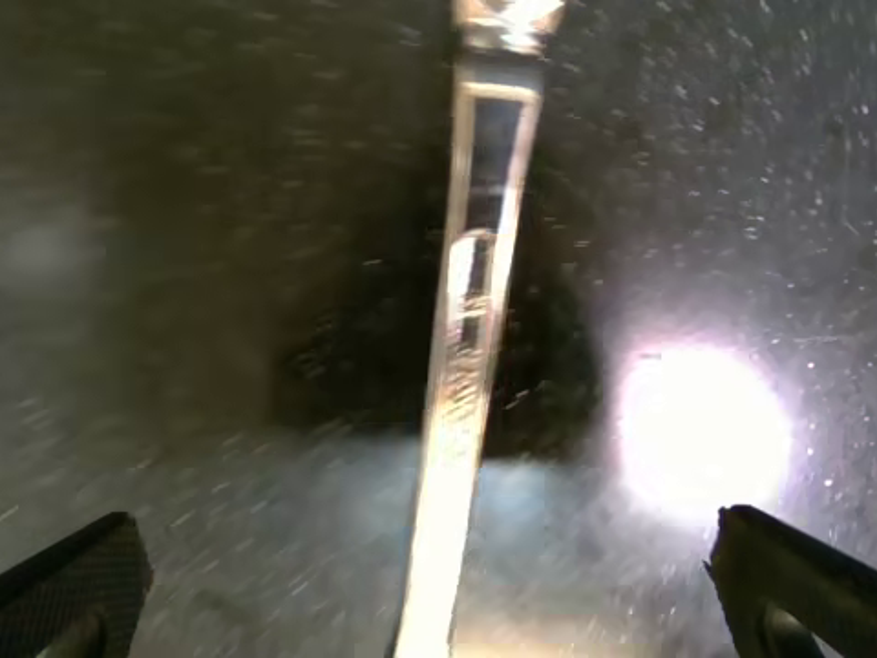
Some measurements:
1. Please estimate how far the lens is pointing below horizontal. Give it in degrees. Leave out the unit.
78
